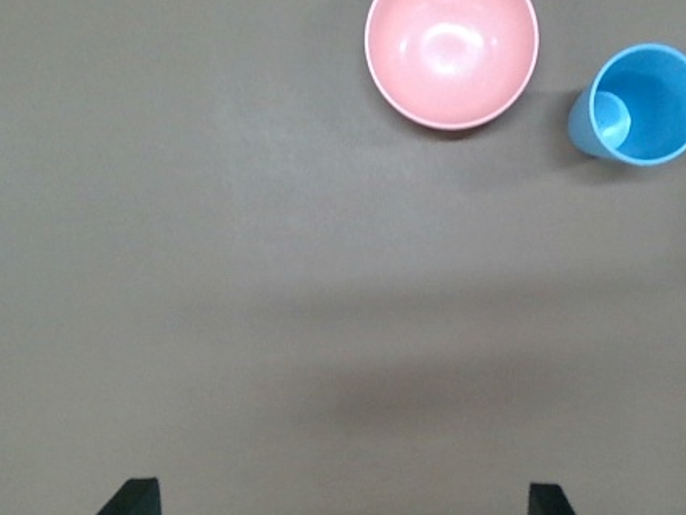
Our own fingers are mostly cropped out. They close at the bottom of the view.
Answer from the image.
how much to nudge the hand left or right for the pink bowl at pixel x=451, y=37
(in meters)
right: 0.064
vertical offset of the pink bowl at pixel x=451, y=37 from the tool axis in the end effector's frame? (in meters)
up: 0.210
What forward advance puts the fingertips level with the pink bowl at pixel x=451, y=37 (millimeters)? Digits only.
382
